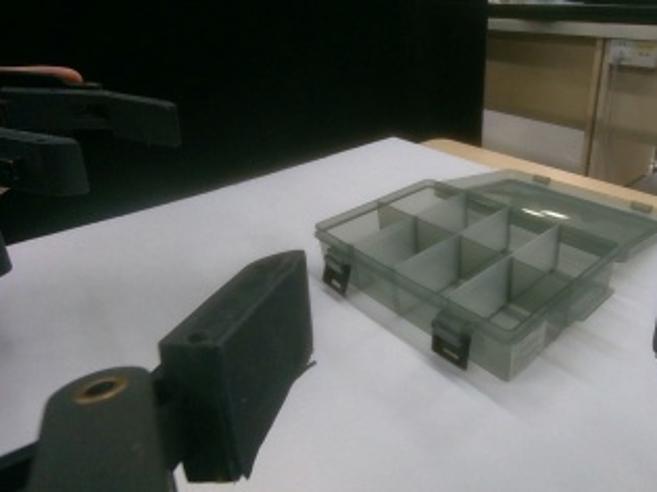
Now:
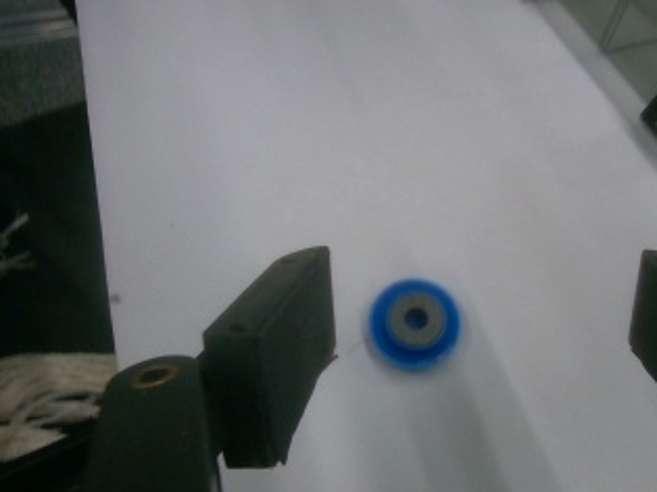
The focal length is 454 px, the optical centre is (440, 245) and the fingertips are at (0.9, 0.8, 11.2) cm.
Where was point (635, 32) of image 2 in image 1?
[408, 300]
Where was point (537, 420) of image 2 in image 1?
out of view
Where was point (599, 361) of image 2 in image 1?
out of view
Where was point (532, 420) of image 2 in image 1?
out of view
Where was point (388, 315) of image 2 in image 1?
out of view
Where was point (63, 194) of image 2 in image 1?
out of view
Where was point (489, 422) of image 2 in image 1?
out of view
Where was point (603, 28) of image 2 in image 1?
[393, 301]
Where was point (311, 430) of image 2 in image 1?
out of view
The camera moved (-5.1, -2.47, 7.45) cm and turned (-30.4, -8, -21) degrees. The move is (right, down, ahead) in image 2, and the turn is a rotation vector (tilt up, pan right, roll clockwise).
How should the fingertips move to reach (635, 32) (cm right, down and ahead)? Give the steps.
Same point in image 1: (408, 300)
Lens distortion: small
With the camera's turn undone = (408, 300) rotated by (30.4, 8, 21) degrees = (500, 49)
Disparity in x = 500 − 635 = -135 px
Pixels from centre = 500 − 440 = 60 px
Depth = (focal length × move right − pixels from centre × move ahead) / disparity = (454 × (-5.1) − 60 × 7.45) / (-135) = (-2315.4 − 447) / (-135) = -2762.4 / (-135) = 20.5 cm
Right of the camera = (x − centre x) × depth / focal length = (635 − 440) × 20.5 / 454 = 8.8 cm
Down from the camera = (y − centre y) × depth / focal length = (32 − 245) × 20.5 / 454 = -9.6 cm
Offset = (right, down, depth) − fingertips = (8.8, -9.6, 20.5) − (0.9, 0.8, 11.2) = (7.9, -10.4, 9.3) cm
Would closing now pinch that exact spot? no
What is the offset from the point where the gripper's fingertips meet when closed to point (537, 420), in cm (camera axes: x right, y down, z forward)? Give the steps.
Same point in image 1: out of view, so can't triangulate
Depth by eye ≈ 14.2 cm
Right of the camera = (x − centre x) × depth / focal length = (537 − 440) × 14.2 / 454 = 3.0 cm
Down from the camera = (y − centre y) × depth / focal length = (420 − 245) × 14.2 / 454 = 5.5 cm
Offset = (right, down, depth) − fingertips = (3.0, 5.5, 14.2) − (0.9, 0.8, 11.2) = (2.1, 4.7, 3.0) cm
Would closing now pinch that exact spot? no
